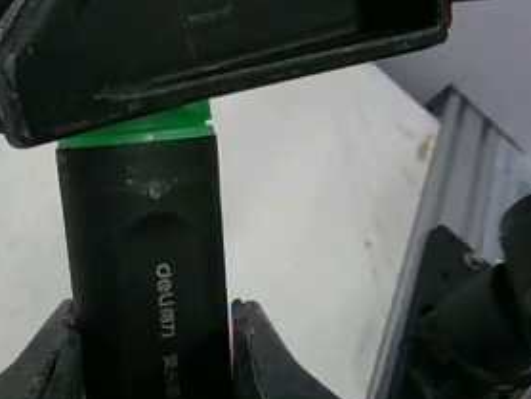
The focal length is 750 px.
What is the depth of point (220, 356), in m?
0.124
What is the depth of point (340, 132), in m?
0.568
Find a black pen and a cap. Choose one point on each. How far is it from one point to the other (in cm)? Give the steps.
Black pen: at (151, 354), depth: about 11.8 cm
Cap: at (142, 123), depth: about 11.5 cm
Difference across the image: about 3.6 cm
Depth difference = 11.8 - 11.5 = 0.3 cm
Straight-line distance = sqrt(difference across the image^2 + depth difference^2) = sqrt(3.6^2 + 0.3^2) = 3.6 cm
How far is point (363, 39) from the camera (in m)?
0.128
